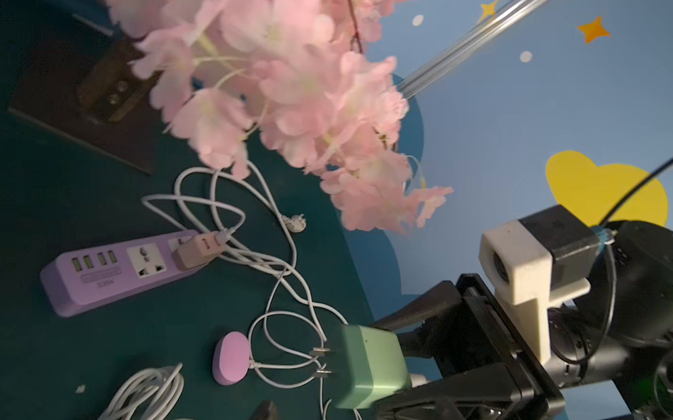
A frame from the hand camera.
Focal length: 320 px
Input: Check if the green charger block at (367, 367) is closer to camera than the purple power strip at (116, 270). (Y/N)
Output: Y
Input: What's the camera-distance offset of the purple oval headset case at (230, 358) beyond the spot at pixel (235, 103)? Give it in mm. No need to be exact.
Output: 252 mm
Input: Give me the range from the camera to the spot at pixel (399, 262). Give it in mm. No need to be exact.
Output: 826 mm
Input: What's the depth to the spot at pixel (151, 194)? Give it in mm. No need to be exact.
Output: 430 mm
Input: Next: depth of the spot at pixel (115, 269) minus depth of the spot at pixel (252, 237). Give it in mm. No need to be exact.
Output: -229 mm
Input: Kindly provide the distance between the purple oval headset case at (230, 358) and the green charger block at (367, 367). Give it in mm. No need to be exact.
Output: 285 mm
